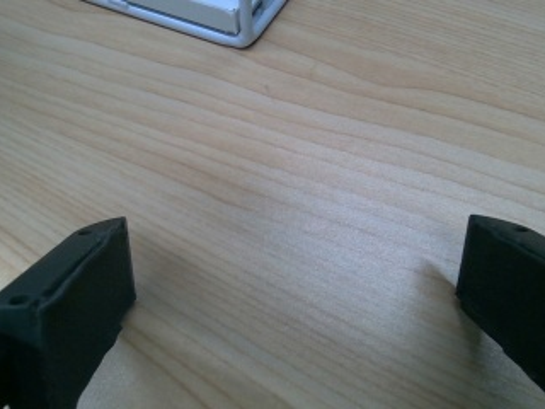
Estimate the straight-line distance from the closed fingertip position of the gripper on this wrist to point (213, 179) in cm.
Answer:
2.9

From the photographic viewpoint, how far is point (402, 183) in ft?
0.384

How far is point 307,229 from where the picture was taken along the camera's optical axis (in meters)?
0.108

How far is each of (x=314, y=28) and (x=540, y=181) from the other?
3.91 inches

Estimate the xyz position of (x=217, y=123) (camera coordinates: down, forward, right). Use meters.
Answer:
(-0.028, 0.126, -0.019)

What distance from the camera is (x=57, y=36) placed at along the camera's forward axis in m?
0.145

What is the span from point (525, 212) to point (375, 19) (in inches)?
3.76

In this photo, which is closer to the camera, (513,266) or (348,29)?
(513,266)

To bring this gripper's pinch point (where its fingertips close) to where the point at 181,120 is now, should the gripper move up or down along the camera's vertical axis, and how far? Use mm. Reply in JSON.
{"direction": "up", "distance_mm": 38}

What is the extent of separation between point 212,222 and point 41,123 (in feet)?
0.234

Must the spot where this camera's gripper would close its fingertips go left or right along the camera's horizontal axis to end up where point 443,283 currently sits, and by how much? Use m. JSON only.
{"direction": "right", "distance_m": 0.041}

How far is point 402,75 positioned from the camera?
0.458 feet

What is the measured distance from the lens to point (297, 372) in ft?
0.295

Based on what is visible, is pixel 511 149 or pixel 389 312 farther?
pixel 511 149

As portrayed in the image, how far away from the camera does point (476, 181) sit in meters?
0.118

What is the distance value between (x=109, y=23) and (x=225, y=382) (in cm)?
14.4

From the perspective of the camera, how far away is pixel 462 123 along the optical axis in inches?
5.10

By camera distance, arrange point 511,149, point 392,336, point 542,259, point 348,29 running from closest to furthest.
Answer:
1. point 542,259
2. point 392,336
3. point 511,149
4. point 348,29

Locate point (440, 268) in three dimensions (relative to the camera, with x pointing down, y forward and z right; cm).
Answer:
(1.8, 10.4, 4.7)

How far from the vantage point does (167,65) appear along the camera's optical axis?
0.138m

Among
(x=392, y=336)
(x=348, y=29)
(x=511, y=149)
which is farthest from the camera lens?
(x=348, y=29)

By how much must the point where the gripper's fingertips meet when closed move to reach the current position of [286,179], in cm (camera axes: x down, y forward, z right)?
(-1.6, 0.4, -0.1)

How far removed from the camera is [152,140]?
122mm

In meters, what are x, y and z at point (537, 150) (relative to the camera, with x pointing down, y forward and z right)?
(-0.018, 0.125, 0.088)

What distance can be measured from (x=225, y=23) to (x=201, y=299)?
10.1 centimetres

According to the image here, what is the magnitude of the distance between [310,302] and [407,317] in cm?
2.6
